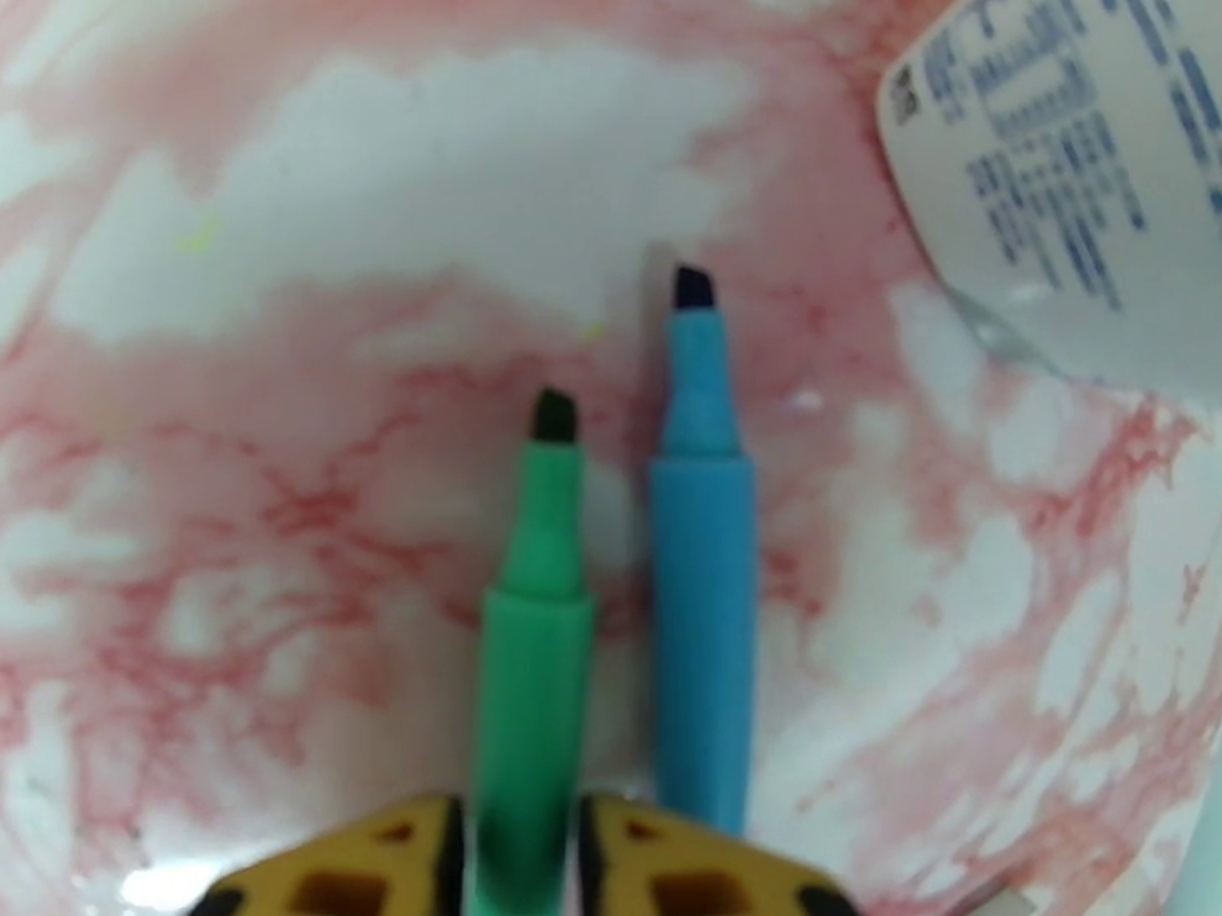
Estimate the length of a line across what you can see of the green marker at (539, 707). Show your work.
Real size ≈ 1.5 cm
Edges: (475, 702), (586, 712)
Size in pixels = √((586 − 475)² + (712 − 702)²) = 111 px
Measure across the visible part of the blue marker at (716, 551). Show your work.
Real size ≈ 1.4 cm
Edges: (651, 551), (757, 551)
Size in pixels = 757 − 651 = 106 px
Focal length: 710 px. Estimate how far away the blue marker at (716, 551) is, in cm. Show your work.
Depth = focal length × real size ÷ size in pixels = 710 × 1.4 ÷ 106 = 9.4 cm
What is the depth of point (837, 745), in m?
0.110
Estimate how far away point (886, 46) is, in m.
0.098
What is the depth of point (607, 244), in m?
0.096
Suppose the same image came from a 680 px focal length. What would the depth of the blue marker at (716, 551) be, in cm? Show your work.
Depth = focal length × real size ÷ size in pixels = 680 × 1.4 ÷ 106 = 9.0 cm
